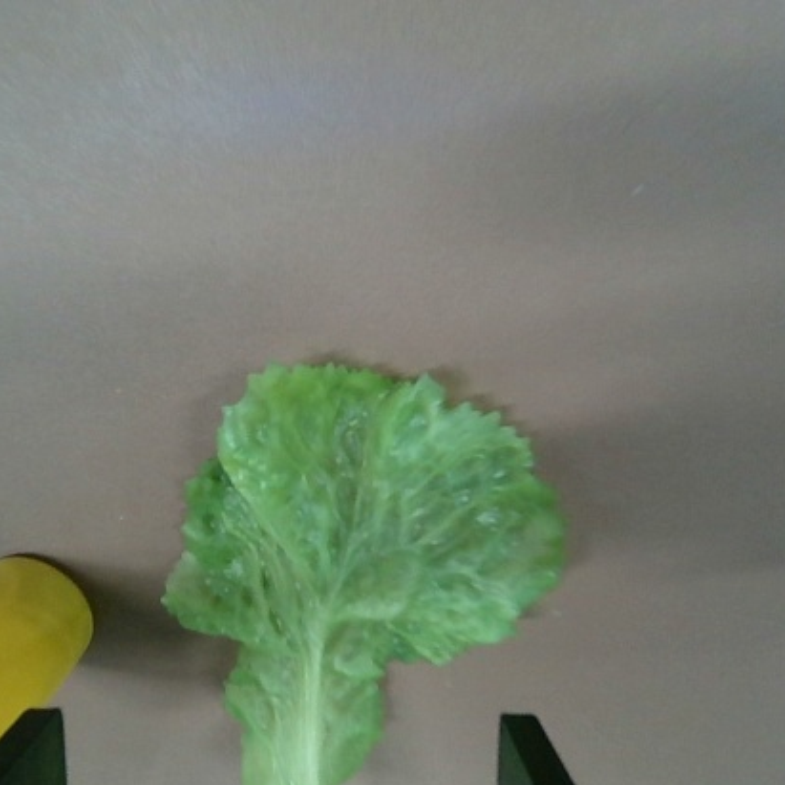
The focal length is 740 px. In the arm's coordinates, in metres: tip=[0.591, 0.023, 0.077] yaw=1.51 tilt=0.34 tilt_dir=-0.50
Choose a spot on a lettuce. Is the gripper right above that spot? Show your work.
Lettuce: pixel (373, 524)
Spot straight below the gripper: (330, 574)
Error right in the image ~ 0.012 m
Error up in the image ~ 0.015 m
Image right, in the arm's axes = (cos(yaw), sin(yaw)) = (cos(1.51), sin(1.51)) = (0.061, 0.998)
Image up, in the arm's axes = (-sin(yaw), cos(yaw)) = (-0.998, 0.061)
Move = error right * image right + error up * image up = 0.012 * (0.061, 0.998) + 0.015 * (-0.998, 0.061) = (-0.014, 0.013) m
Goal = tip + move = (0.591, 0.023) + (-0.014, 0.013) = (0.577, 0.036) m
Length of the move = sqrt((-0.014)**2 + 0.013**2) = 0.019 m
Lined up (within 0.02 m)? 0.019 < 0.02, so yes
